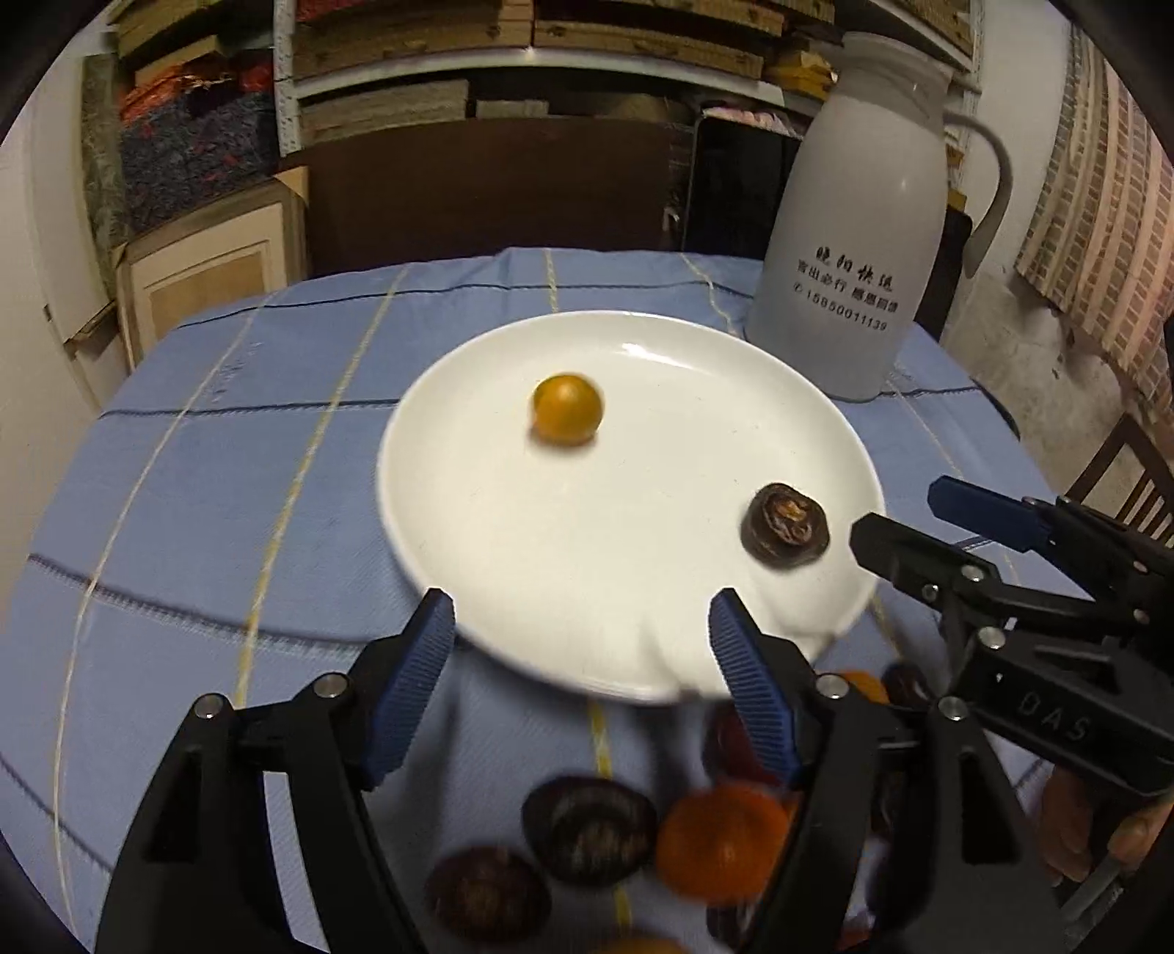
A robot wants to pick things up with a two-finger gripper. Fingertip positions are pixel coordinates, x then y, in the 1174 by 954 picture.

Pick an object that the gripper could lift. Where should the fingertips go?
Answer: [[516, 414], [618, 449]]

